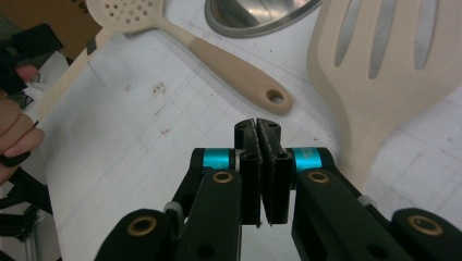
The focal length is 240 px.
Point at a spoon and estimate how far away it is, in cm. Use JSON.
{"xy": [135, 15], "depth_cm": 30.9}
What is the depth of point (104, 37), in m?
0.394
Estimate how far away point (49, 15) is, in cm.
139.8
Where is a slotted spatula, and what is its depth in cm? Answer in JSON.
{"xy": [374, 103], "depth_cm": 12.5}
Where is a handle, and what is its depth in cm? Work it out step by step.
Pixel: (251, 82)
Opposite edges: (233, 87), (248, 63)
Apparent size = sqrt((248 - 233)**2 + (87 - 63)**2) = 28 px
Real size ~ 2.1 cm
Distance = focal length * real size / apparent size = 240 * 2.1 / 28 = 18.0 cm
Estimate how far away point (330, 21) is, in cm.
14.0
